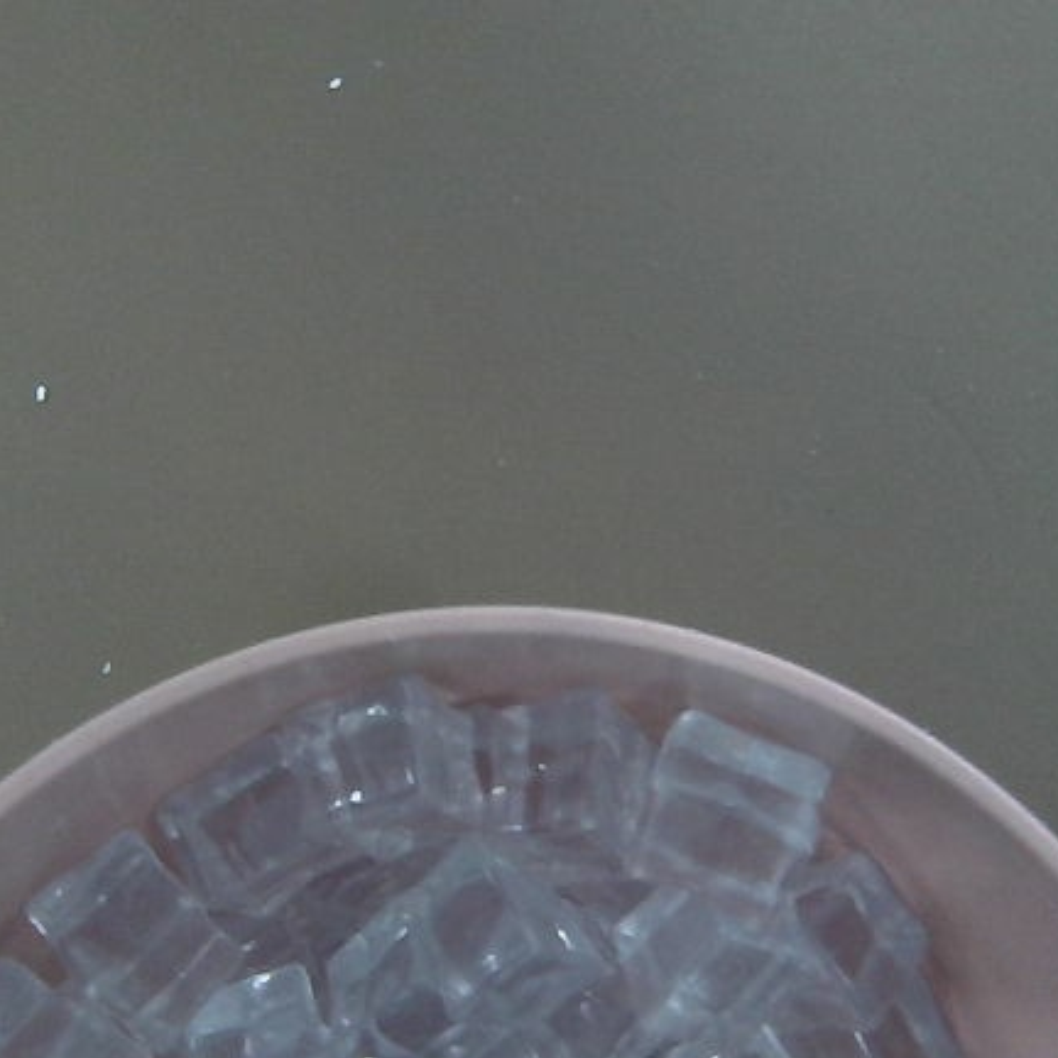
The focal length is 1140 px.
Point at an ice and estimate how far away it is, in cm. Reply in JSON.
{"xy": [140, 949], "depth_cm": 17.5}
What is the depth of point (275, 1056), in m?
0.18
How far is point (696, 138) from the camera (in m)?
0.25
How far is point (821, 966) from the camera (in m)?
0.18
